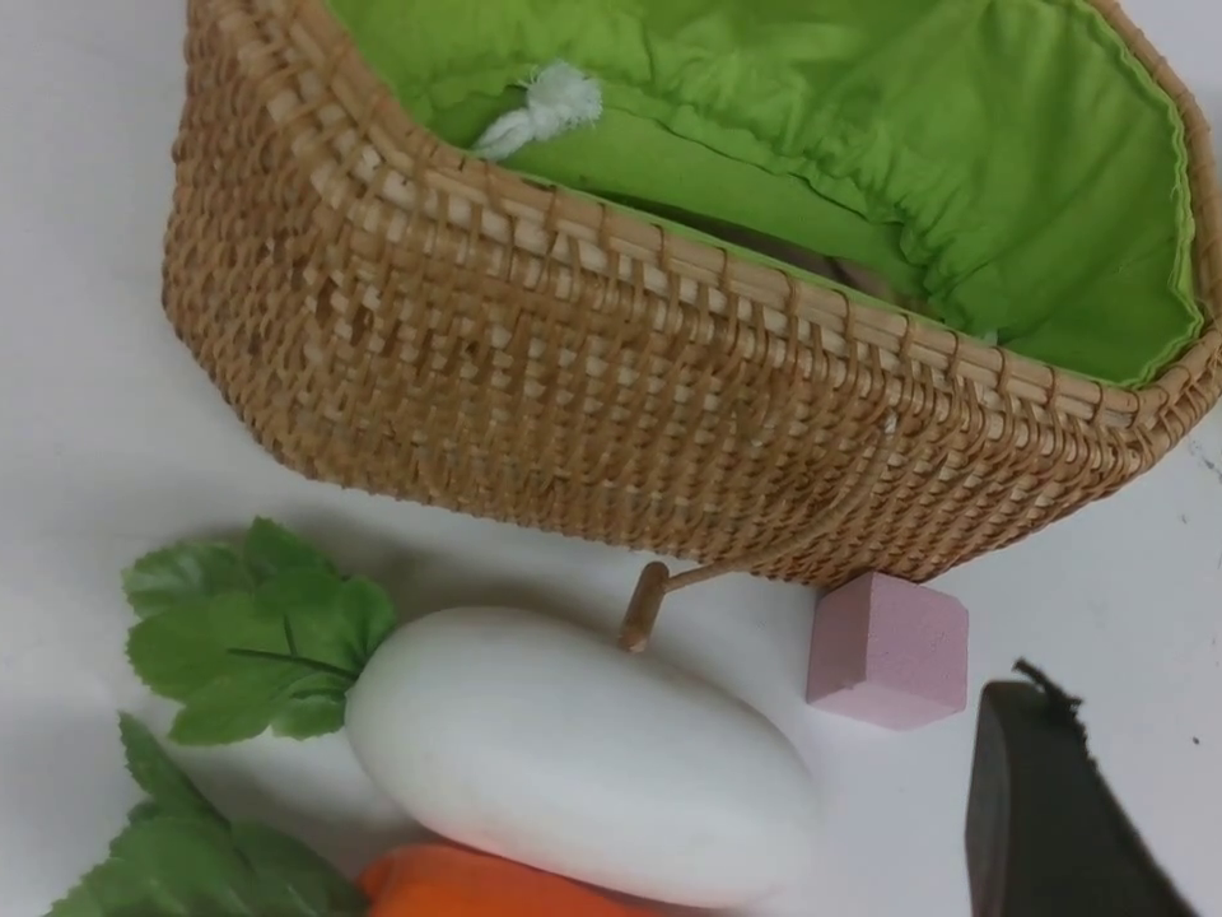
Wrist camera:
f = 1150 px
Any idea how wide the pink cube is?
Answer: The pink cube: about 0.048 metres.
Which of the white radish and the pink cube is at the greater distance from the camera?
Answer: The farther one is the pink cube.
